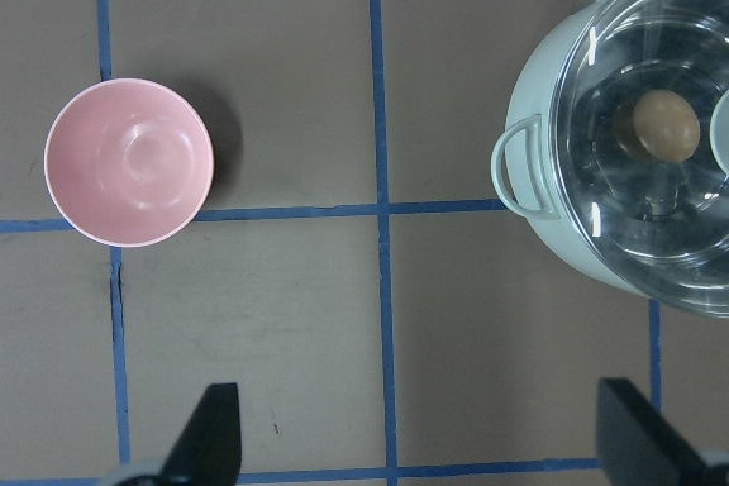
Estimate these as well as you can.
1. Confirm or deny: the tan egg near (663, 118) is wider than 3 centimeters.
Yes
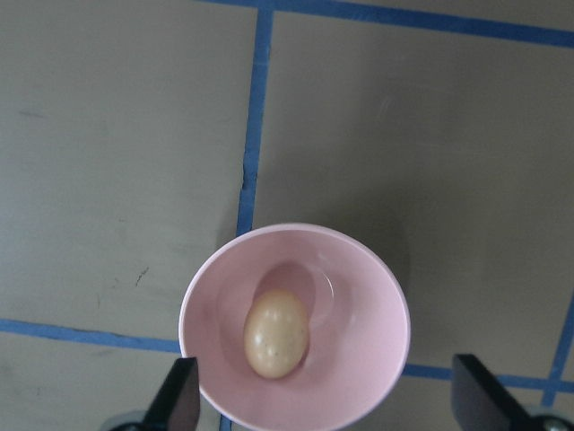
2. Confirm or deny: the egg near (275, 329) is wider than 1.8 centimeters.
Yes
